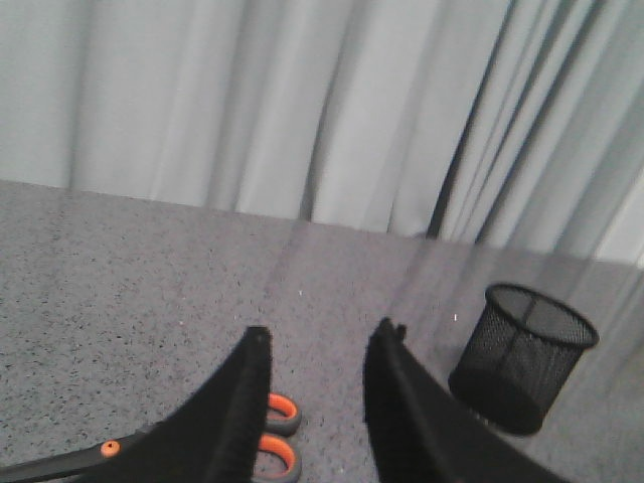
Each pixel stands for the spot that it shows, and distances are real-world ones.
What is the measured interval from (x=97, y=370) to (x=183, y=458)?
0.308 m

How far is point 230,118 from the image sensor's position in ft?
2.008

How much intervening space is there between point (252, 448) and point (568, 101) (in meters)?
0.828

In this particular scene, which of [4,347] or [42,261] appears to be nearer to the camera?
[4,347]

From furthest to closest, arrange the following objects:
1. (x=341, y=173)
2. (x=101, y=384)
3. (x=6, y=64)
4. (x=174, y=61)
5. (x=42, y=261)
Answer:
(x=341, y=173) > (x=174, y=61) > (x=6, y=64) > (x=42, y=261) > (x=101, y=384)

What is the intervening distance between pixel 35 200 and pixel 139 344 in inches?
9.38

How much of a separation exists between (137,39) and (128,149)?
12.1 centimetres

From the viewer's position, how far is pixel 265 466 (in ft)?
1.000

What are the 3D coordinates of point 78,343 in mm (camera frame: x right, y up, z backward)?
(-171, -85, -350)

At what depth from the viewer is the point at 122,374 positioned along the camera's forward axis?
0.337 meters

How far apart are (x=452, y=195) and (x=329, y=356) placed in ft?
1.513

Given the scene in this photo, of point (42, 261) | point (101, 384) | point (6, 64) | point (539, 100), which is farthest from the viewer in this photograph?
point (539, 100)

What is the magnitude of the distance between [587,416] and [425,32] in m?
0.459

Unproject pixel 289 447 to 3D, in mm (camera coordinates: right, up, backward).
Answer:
(-21, -140, -310)

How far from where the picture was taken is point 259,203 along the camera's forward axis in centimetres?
65.4

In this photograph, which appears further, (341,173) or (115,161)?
(341,173)

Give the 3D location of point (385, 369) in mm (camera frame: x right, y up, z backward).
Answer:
(12, -28, -95)

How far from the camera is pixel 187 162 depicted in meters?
0.586

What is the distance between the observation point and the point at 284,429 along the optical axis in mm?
326

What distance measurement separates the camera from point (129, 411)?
312 mm

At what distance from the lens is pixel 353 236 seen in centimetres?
69.0

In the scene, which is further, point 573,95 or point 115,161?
point 573,95

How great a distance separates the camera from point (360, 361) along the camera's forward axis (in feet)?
1.423
